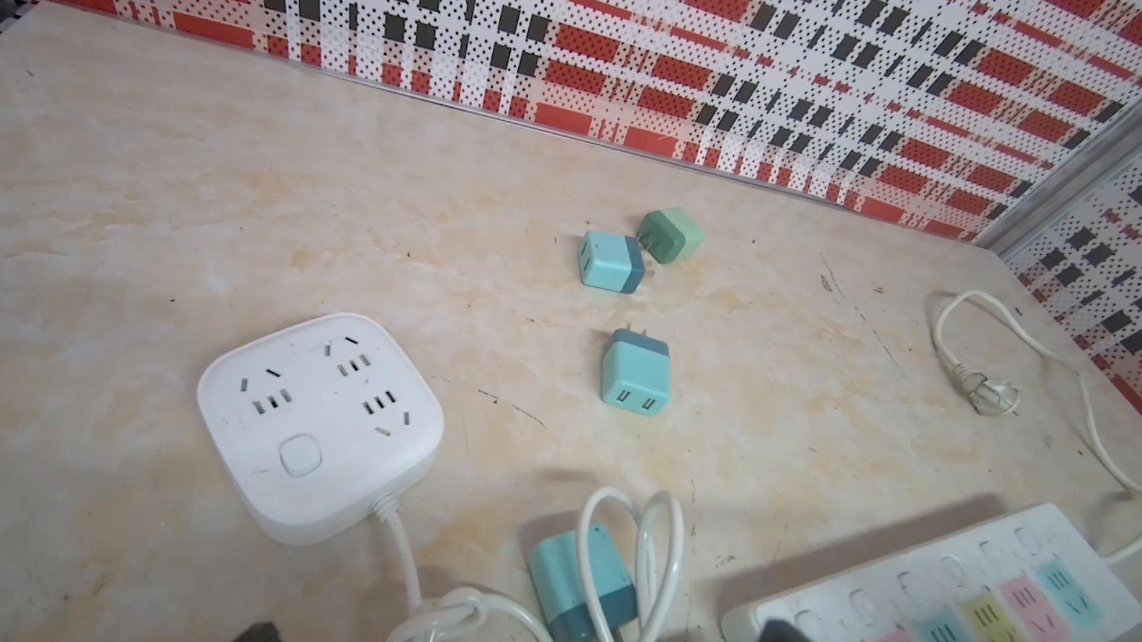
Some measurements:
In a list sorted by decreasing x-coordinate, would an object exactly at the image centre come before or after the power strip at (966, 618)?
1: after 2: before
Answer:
1
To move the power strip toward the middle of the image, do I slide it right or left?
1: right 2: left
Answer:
2
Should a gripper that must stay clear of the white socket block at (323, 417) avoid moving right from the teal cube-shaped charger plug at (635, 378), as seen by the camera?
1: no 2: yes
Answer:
1
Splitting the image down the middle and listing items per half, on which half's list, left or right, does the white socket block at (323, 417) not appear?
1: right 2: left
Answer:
1
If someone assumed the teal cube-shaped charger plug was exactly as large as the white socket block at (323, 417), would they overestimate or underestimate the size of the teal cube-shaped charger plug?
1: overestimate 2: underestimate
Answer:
1
